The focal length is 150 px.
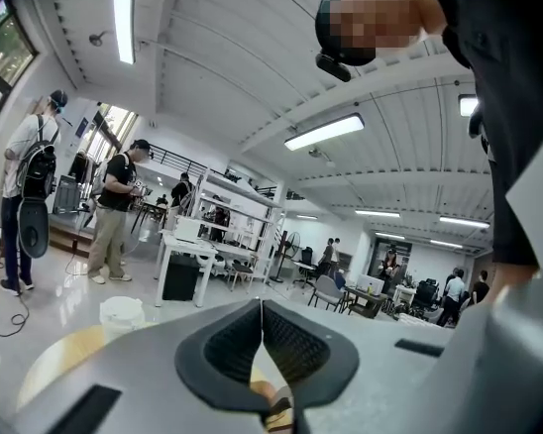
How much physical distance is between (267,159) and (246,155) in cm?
54.0

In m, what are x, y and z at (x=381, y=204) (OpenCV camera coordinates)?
(3.239, -0.399, 3.900)

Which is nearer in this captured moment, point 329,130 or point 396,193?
point 329,130

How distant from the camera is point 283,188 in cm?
405.4

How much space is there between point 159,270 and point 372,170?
422.4cm

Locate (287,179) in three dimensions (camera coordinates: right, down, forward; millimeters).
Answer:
(457, -1036, 4116)

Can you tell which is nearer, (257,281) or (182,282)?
(182,282)

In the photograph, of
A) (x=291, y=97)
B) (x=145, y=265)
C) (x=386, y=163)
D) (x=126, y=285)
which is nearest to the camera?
(x=126, y=285)

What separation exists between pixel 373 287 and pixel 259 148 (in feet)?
11.532

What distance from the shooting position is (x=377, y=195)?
3540 millimetres

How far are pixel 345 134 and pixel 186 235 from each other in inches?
105.38

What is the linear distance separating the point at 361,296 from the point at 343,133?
2368 mm

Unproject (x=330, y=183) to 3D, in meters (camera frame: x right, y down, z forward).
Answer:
(1.443, -0.821, 3.543)

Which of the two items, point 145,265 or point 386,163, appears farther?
point 386,163

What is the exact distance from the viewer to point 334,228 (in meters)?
5.023

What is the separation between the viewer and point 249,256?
2910mm

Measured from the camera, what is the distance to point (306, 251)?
14.295 feet

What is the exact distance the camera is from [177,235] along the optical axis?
5.094 feet

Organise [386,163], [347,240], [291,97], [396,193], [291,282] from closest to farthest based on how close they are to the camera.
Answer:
[291,97]
[386,163]
[396,193]
[291,282]
[347,240]

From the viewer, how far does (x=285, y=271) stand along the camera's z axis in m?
4.669

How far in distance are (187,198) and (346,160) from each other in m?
3.259

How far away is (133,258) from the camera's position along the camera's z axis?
6.517 ft

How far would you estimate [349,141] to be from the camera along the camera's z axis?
2186 mm
